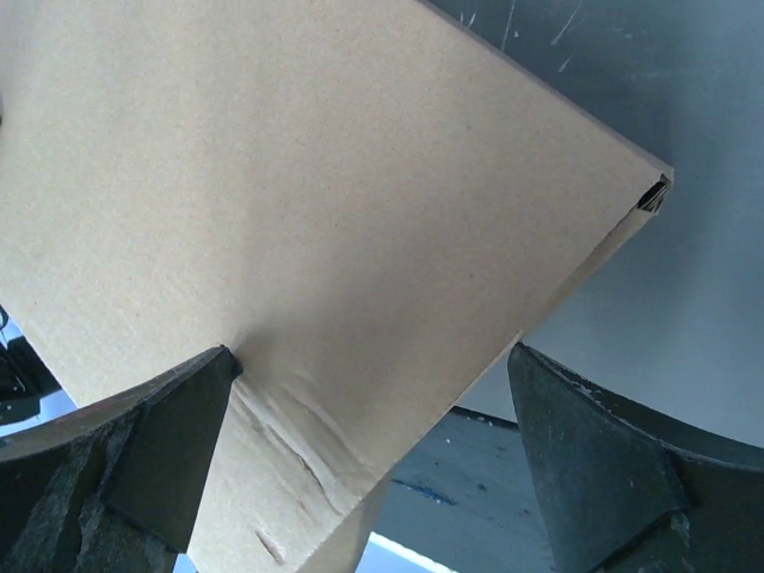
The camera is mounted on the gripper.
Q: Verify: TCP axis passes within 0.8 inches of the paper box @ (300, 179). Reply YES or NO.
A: NO
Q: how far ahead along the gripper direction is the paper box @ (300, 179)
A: 1.3 inches
